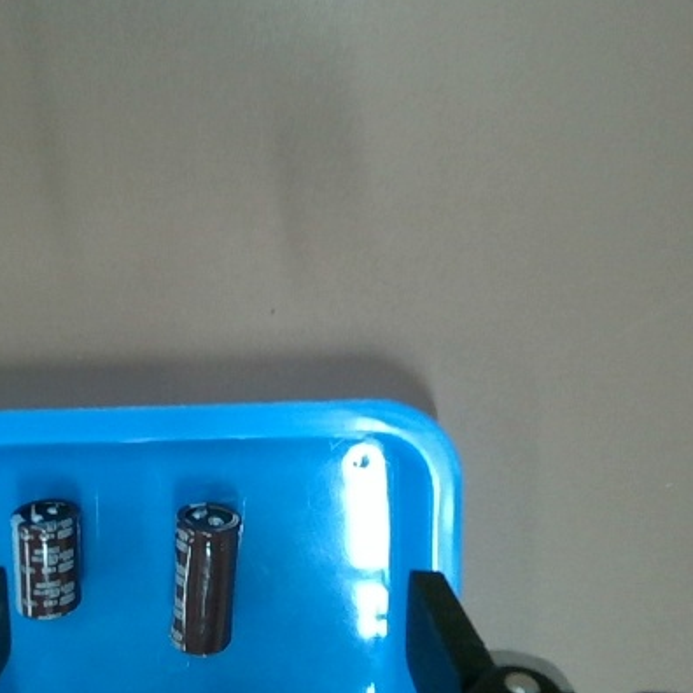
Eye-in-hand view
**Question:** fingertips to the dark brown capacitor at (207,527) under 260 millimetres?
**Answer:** Yep

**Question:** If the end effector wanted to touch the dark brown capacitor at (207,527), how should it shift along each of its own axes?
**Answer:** Left 9 millimetres, down 25 millimetres, forward 126 millimetres

